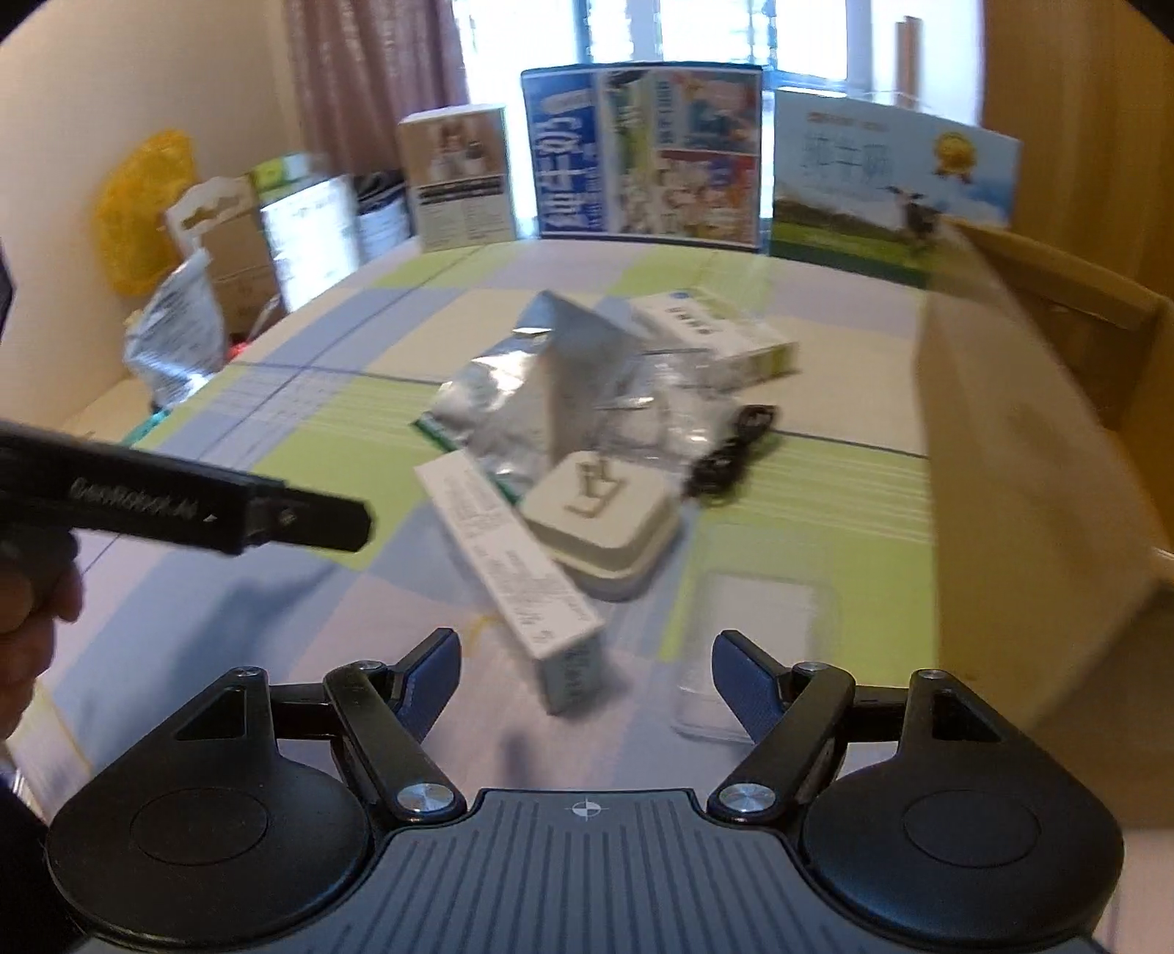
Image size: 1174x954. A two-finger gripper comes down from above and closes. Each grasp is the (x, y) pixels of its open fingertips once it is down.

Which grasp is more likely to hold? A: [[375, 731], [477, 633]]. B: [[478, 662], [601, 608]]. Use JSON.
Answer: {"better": "B", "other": "finger_hits_object"}

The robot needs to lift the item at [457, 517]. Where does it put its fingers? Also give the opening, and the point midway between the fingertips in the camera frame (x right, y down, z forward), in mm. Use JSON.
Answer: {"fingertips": [[463, 626], [545, 545]], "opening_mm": 54, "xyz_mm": [-34, 33, 232]}

